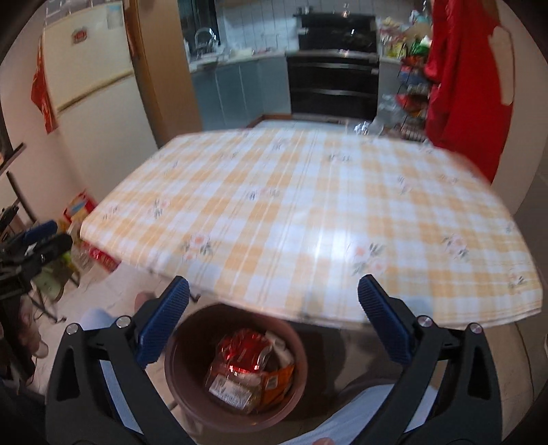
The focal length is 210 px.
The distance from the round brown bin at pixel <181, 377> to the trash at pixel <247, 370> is 13.3 cm.
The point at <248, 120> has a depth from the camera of 196.4 cm.
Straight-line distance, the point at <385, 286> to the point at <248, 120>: 207.3 cm.
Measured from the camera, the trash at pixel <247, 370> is 32.9 cm away.
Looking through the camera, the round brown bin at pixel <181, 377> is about 29.4 cm away.
